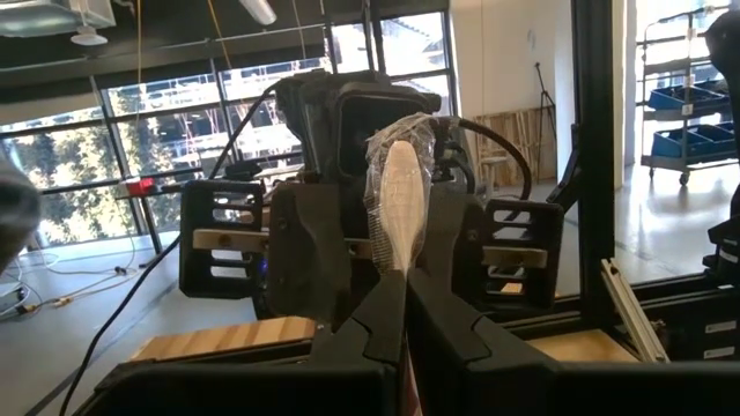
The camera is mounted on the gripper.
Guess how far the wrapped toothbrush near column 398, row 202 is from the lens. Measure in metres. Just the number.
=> 0.11
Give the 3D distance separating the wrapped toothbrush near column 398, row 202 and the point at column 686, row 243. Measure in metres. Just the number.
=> 3.29
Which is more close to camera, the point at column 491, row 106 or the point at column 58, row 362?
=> point at column 58, row 362
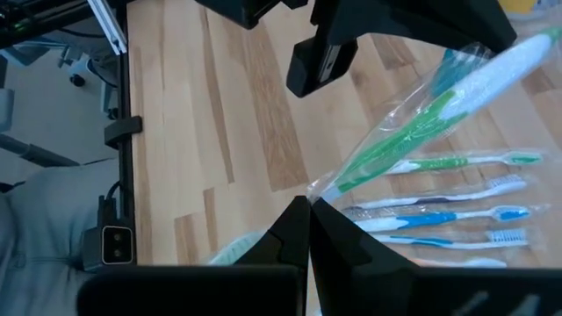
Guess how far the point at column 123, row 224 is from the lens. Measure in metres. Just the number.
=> 0.35
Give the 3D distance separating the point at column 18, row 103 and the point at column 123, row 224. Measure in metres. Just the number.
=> 1.89
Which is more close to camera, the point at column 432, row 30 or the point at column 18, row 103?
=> point at column 432, row 30
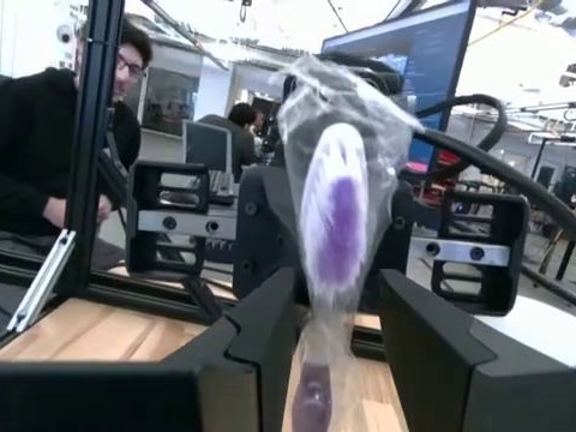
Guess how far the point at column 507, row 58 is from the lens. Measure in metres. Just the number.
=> 4.36
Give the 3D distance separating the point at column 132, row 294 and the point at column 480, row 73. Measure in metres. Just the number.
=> 4.92
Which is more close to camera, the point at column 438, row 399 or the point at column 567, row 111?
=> point at column 438, row 399
